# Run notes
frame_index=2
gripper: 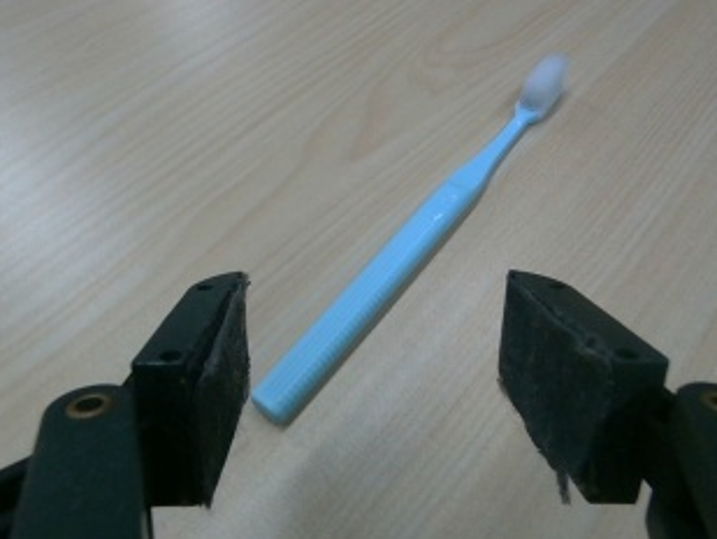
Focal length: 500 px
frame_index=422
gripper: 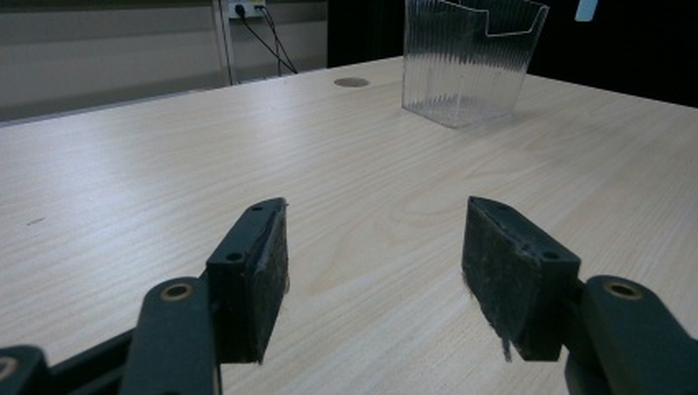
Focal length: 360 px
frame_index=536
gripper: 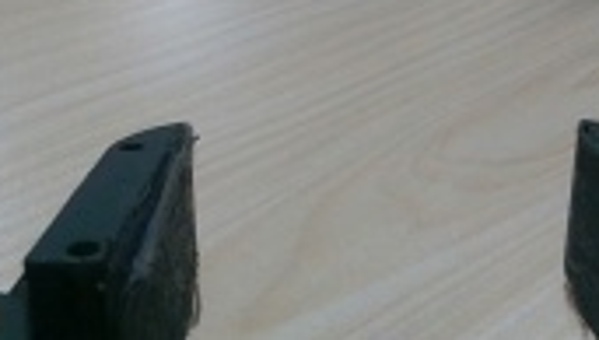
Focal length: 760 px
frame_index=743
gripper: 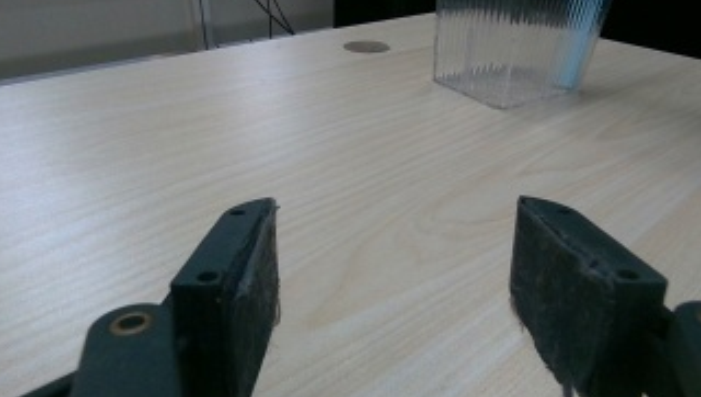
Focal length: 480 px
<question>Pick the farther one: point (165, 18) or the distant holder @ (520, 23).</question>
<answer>point (165, 18)</answer>
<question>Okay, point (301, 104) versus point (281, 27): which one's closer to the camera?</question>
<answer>point (301, 104)</answer>
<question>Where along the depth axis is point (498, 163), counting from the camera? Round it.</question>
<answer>28 cm</answer>
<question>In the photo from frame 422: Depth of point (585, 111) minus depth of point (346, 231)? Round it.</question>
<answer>19 cm</answer>
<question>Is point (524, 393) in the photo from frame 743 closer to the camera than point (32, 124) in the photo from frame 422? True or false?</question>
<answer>true</answer>
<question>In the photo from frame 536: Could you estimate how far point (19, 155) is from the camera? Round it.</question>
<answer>22 cm</answer>
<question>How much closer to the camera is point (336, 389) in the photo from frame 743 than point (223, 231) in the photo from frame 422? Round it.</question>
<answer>6 cm</answer>
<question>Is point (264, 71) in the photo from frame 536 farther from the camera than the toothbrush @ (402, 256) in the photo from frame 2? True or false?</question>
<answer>true</answer>
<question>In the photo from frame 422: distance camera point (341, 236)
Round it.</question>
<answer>21 cm</answer>
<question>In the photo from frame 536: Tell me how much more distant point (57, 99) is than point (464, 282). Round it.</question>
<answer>6 cm</answer>
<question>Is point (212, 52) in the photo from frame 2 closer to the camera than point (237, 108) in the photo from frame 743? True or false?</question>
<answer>true</answer>
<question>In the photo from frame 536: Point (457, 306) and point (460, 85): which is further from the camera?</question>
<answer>point (460, 85)</answer>
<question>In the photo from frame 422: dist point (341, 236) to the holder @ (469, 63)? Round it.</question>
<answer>21 cm</answer>
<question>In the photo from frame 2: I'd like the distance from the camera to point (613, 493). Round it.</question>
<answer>7 cm</answer>
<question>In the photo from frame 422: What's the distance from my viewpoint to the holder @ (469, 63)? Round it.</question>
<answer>31 cm</answer>
